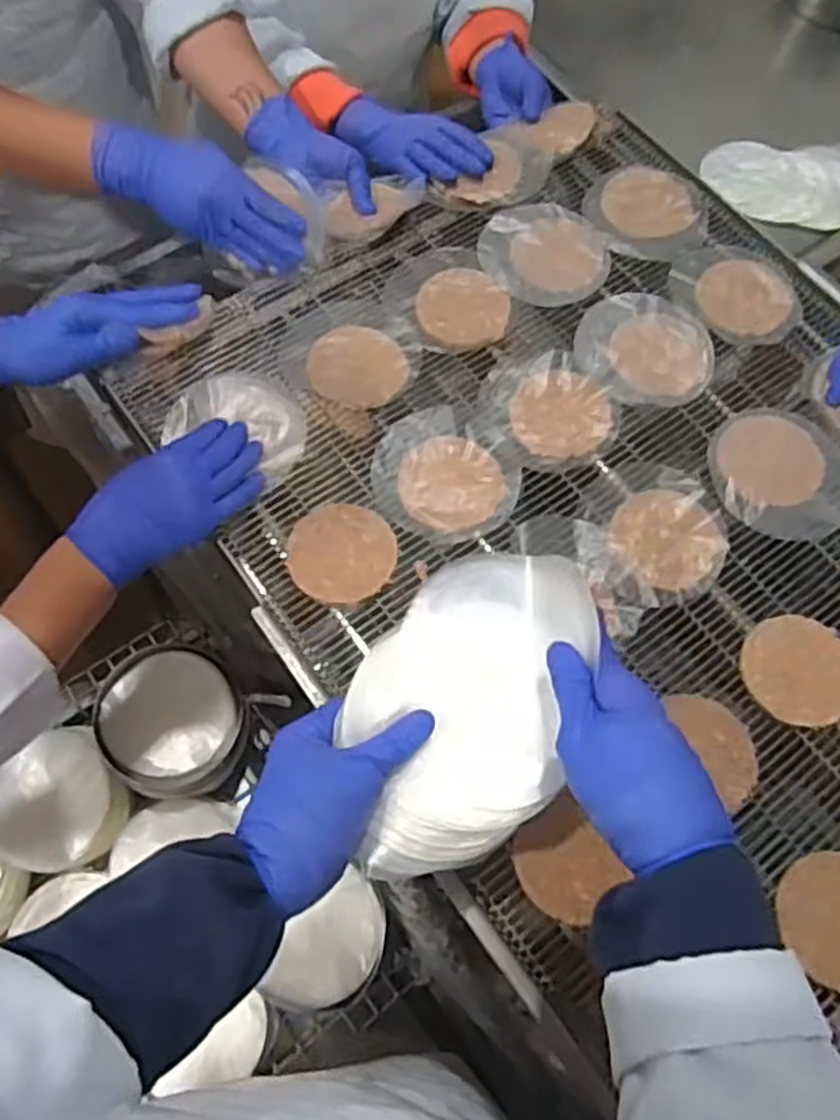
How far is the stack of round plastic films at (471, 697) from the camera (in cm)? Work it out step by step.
Endpoints: (498, 554), (412, 878)
True size ≈ 19.6 cm
Size in the image = sqrt((498 - 412)^2 + (878 - 554)^2) = 335 px
Focal length ≈ 810 px
Distance from the camera = focal length * true size / size in the image = 810 * 19.6 / 335 = 47.4 cm
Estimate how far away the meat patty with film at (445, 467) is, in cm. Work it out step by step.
Endpoints: (370, 475), (522, 475)
True size ≈ 12.6 cm
Size in the image = 522 - 370 = 152 px
Distance from the camera = focal length * true size / size in the image = 810 * 12.6 / 152 = 67.1 cm
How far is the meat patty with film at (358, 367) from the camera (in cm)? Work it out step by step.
Endpoints: (305, 368), (411, 368)
True size ≈ 9.3 cm
Size in the image = 411 - 305 = 106 px
Distance from the camera = focal length * true size / size in the image = 810 * 9.3 / 106 = 71.1 cm
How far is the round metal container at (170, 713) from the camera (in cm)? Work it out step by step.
Endpoints: (92, 719), (247, 719)
True size ≈ 15.8 cm
Size in the image = 247 - 92 = 155 px
Distance from the camera = focal length * true size / size in the image = 810 * 15.8 / 155 = 82.6 cm
